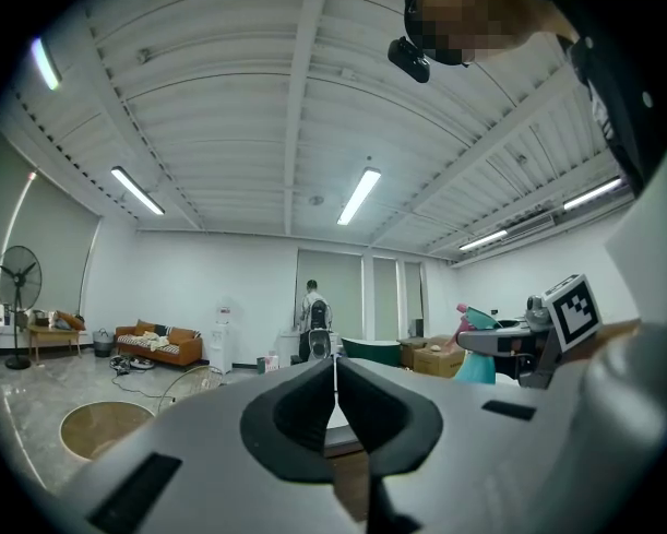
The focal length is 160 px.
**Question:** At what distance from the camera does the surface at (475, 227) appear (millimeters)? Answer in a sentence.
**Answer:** The camera is separated from the surface at (475, 227) by 2711 mm.

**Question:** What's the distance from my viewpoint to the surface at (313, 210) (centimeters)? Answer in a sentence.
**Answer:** The surface at (313, 210) lies at roughly 273.7 cm from the camera.

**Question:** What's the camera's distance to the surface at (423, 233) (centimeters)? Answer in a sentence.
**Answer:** Relative to the camera, the surface at (423, 233) sits at a depth of 335.4 cm.

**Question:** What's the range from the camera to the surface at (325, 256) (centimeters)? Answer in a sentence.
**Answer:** Along the camera's viewing axis, the surface at (325, 256) is 363.7 cm out.

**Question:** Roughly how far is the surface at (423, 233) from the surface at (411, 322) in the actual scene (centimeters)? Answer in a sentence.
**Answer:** A string stretched from the surface at (423, 233) to the surface at (411, 322) would measure 220.9 cm.

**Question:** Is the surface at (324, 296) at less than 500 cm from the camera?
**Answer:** Yes

